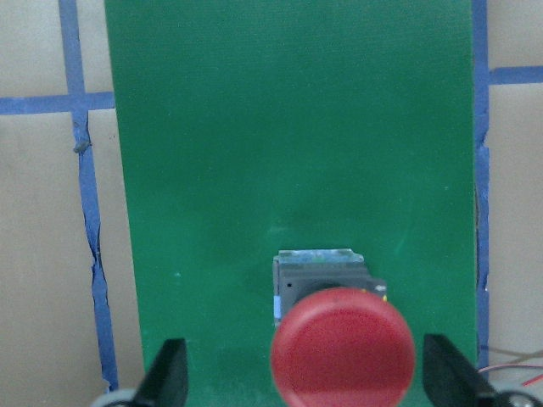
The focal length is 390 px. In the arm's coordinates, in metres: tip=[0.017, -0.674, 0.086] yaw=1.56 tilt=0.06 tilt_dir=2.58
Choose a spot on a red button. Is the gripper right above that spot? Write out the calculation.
Red button: pixel (344, 348)
Going straight down, the gripper lands at: (302, 345)
Offset right in the image ≈ 0.010 m
Offset up in the image ≈ 0.014 m
Image right, in the arm's axes = (cos(yaw), sin(yaw)) = (cos(1.56), sin(1.56)) = (0.011, 1.000)
Image up, in the arm's axes = (-sin(yaw), cos(yaw)) = (-1.000, 0.011)
Move = offset right × image right + offset up × image up = 0.010 × (0.011, 1.000) + 0.014 × (-1.000, 0.011) = (-0.014, 0.010) m
Target = tip + move = (0.017, -0.674) + (-0.014, 0.010) = (0.003, -0.664) m
Distance to move = √((-0.014)² + 0.010²) = 0.017 m
Lined up (within 0.02 m)? 0.017 < 0.02, so yes
